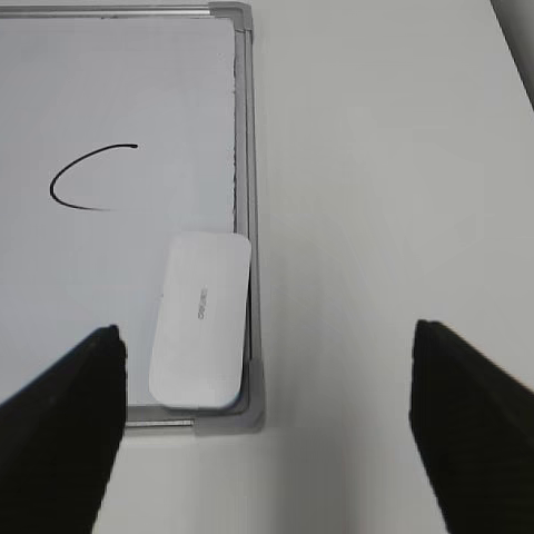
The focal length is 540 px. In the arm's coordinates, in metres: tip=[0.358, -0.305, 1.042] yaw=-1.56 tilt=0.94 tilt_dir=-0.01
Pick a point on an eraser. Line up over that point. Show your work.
Eraser: pixel (200, 318)
Spot straight below the gripper: (249, 486)
Gap right in the image ≈ -0.034 m
Gap up in the image ≈ 0.103 m
Image right, in the arm's axes = (cos(yaw), sin(yaw)) = (cos(-1.56), sin(-1.56)) = (0.011, -1.000)
Image up, in the arm's axes = (-sin(yaw), cos(yaw)) = (1.000, 0.011)
Move = gap right × image right + gap up × image up = -0.034 × (0.011, -1.000) + 0.103 × (1.000, 0.011) = (0.103, 0.035) m
New position = tip + move = (0.358, -0.305) + (0.103, 0.035) = (0.461, -0.270) m
Length of the move = √(0.103² + 0.035²) = 0.109 m
Lined up to begin with (within 0.02 m)? 0.109 ≥ 0.02, so no
